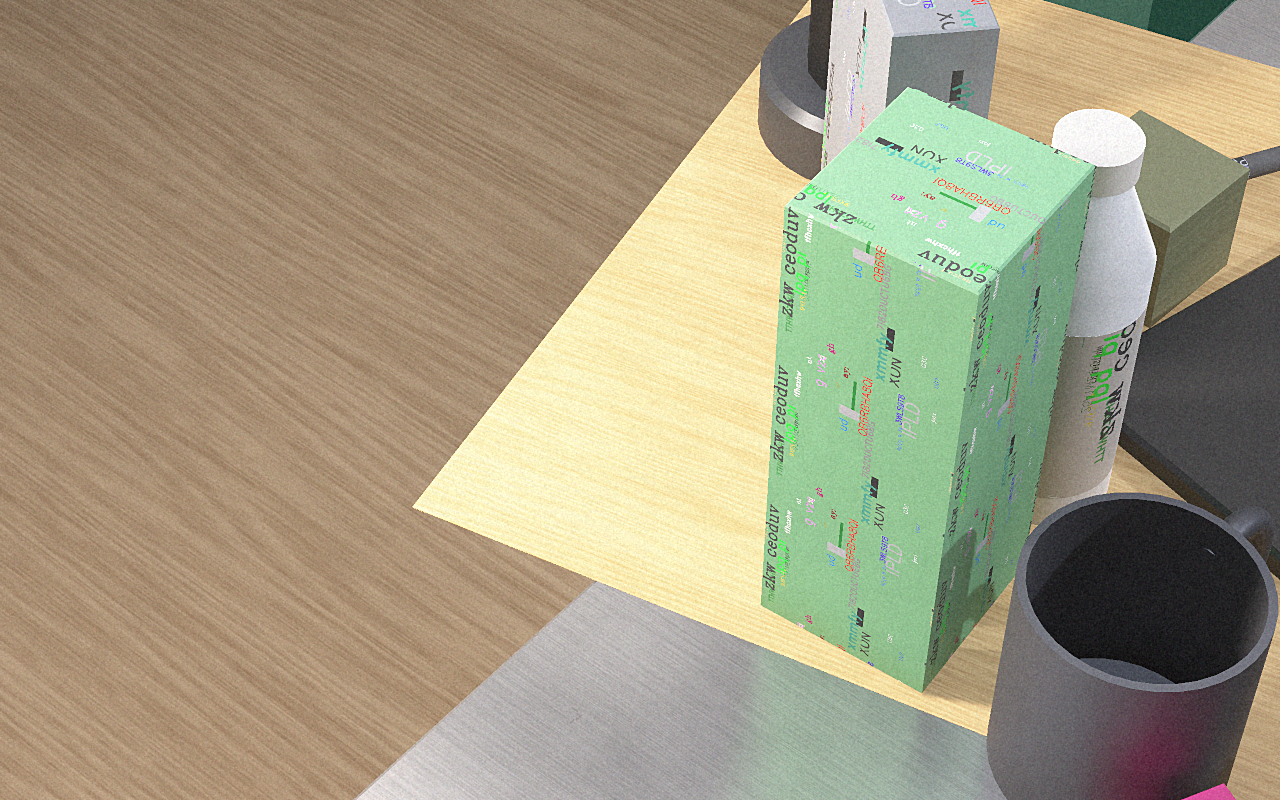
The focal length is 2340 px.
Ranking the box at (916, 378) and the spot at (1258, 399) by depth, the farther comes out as the spot at (1258, 399).
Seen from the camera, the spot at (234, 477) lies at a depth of 78 inches.
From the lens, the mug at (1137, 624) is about 31 inches away.
